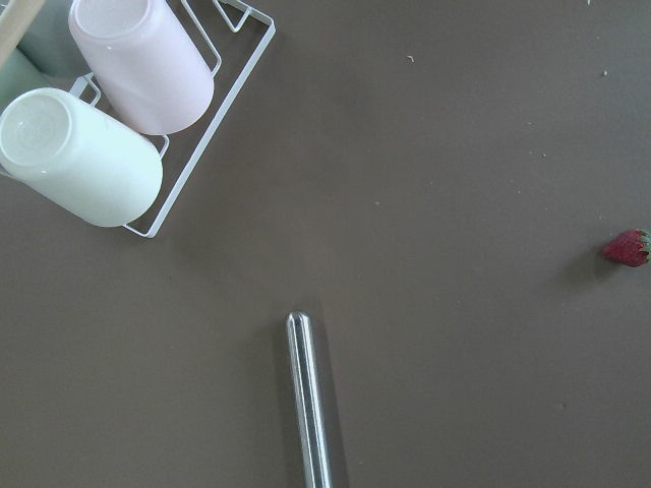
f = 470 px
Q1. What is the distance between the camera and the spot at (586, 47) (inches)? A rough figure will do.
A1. About 17 in

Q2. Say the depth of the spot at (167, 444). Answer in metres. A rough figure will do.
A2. About 0.41 m

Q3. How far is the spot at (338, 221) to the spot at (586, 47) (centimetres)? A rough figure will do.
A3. About 28 cm

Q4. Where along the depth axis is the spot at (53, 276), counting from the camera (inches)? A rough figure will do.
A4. About 17 in

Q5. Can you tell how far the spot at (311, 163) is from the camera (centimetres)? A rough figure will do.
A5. About 43 cm

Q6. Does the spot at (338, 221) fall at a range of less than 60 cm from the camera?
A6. Yes

